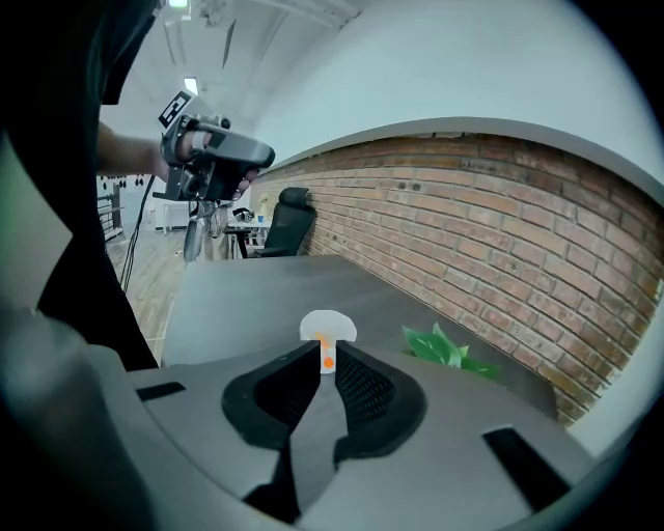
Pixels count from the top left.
What's farther from the viewpoint: pixel (337, 258) or the cup at (328, 328)? Answer: Pixel (337, 258)
What depth does the camera see pixel (212, 337) at (cm)? Answer: 27.6 centimetres
need distance the cup at (328, 328) to pixel (344, 136)
Use cm. Answer: 86.3 centimetres
Given pixel (430, 218) and pixel (201, 169), return the one farther from the camera. Answer: Pixel (430, 218)
Find which of pixel (344, 136) and pixel (284, 229) lies farther from the camera. Answer: Pixel (284, 229)
I'd like the distance from the camera to pixel (344, 144). Use cm. Answer: 76.2 centimetres
How much is the distance from pixel (212, 337) to pixel (284, 229) (cm)? Answer: 111.8 centimetres
